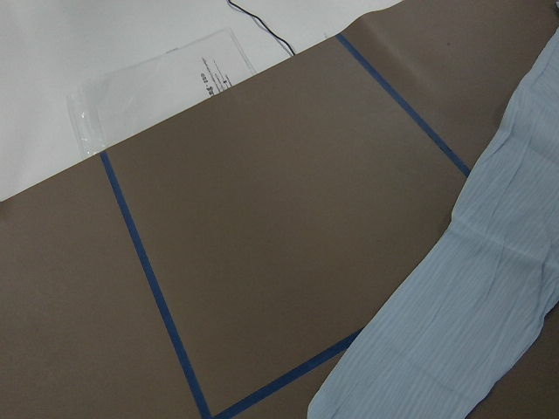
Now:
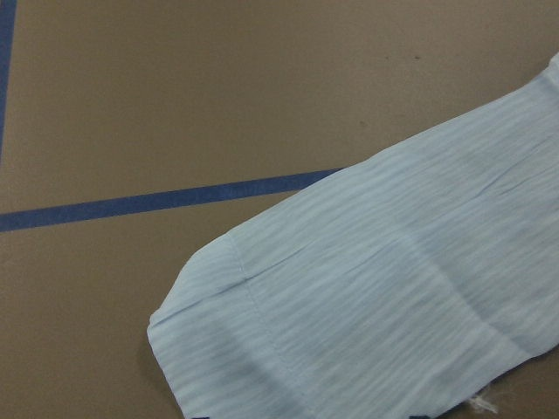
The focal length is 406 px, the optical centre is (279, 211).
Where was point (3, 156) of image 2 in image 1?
[200, 385]
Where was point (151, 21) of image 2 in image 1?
[233, 275]
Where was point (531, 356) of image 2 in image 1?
[479, 401]
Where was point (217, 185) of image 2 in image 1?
[305, 363]
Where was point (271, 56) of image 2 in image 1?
[301, 273]
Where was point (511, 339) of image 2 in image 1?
[467, 396]
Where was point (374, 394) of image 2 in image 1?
out of view
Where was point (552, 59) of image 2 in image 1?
[452, 212]
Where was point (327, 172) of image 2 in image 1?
[354, 335]
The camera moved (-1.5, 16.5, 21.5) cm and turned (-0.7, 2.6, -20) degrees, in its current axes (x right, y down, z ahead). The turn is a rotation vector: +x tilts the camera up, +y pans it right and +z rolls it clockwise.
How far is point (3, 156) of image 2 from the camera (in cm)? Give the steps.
Match in image 1: (200, 385)
Lens distortion: small
Without the rotation = (200, 385) rotated by (0.7, -2.6, 20) degrees = (127, 341)
Disparity in y = 341 − 156 = 185 px
Pixels from centre = 341 − 211 = 130 px
Depth = (focal length × move down − pixels from centre × move ahead) / disparity = (406 × 16.5 − 130 × 21.5) / 185 = (6699 − 2795) / 185 = 3904 / 185 = 21.1 cm
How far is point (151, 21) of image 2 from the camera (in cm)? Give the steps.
Match in image 1: (233, 275)
Lens distortion: small
Without the rotation = (233, 275) rotated by (0.7, -2.6, 20) degrees = (196, 248)
Disparity in y = 248 − 21 = 227 px
Pixels from centre = 248 − 211 = 37 px
Depth = (focal length × move down − pixels from centre × move ahead) / disparity = (406 × 16.5 − 37 × 21.5) / 227 = (6699 − 795.5) / 227 = 5903.5 / 227 = 26.0 cm
